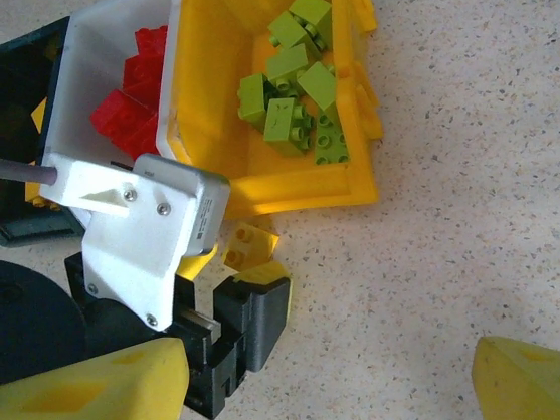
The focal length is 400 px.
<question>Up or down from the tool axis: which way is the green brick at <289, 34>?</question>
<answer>Move the gripper up.</answer>
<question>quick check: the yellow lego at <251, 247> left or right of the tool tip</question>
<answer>I'm going with left.</answer>
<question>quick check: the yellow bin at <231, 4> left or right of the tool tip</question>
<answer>I'm going with left.</answer>
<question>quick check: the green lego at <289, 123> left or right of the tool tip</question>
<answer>I'm going with left.</answer>
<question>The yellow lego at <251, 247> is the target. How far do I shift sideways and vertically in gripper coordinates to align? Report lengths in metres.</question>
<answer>Go 0.050 metres left and 0.066 metres down.</answer>
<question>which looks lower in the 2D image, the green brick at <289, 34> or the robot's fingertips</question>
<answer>In the 2D image, the robot's fingertips appear lower than the green brick at <289, 34>.</answer>
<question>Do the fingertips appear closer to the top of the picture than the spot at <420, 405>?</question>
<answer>Yes.</answer>
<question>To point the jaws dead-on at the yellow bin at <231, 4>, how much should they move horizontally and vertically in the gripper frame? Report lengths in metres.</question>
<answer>The gripper should go 0.073 metres left and 0.083 metres up.</answer>
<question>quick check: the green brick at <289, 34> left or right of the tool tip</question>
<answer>I'm going with left.</answer>
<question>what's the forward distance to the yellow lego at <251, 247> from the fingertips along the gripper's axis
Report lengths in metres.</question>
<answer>The yellow lego at <251, 247> is 0.157 metres ahead.</answer>
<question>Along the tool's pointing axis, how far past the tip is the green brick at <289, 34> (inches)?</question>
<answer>9.6 inches ahead.</answer>
